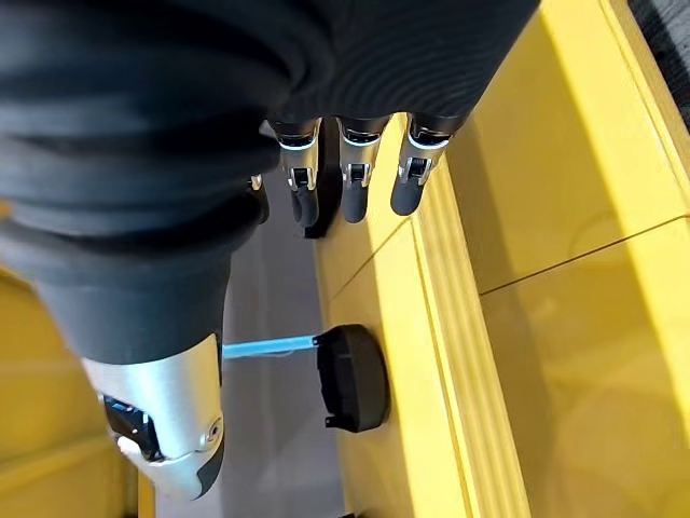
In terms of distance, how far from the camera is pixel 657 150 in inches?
15.96

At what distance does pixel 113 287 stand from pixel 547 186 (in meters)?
0.648

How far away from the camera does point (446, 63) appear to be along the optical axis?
7.4 centimetres

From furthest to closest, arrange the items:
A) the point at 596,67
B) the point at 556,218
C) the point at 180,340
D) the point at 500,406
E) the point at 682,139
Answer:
the point at 556,218 → the point at 596,67 → the point at 682,139 → the point at 500,406 → the point at 180,340

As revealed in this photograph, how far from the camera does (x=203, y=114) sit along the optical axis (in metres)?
0.051

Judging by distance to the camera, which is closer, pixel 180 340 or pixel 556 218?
pixel 180 340

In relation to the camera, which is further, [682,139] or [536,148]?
[536,148]

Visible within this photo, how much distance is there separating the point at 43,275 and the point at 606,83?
0.629 meters

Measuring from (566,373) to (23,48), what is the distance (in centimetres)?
70.0

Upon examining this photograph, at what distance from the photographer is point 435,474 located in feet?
0.934

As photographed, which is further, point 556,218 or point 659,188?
point 556,218

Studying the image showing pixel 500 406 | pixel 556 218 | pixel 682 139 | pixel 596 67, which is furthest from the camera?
pixel 556 218

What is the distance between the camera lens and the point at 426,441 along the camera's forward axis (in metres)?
0.295

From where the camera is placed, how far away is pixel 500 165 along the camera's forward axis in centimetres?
64.2

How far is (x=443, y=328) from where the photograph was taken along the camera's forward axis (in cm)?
26.4

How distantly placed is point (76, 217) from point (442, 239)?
0.863ft

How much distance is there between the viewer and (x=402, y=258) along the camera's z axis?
1.006 ft

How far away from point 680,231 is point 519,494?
37.1 cm

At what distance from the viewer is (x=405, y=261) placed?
0.300 m

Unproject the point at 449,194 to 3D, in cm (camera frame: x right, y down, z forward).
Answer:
(10.2, -6.9, 29.0)

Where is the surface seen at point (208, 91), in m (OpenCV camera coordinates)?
(-0.017, -0.027, 0.049)

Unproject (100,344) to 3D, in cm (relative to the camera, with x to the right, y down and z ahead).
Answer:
(-4.7, 1.4, 7.1)

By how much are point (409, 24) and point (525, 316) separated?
67.7 cm
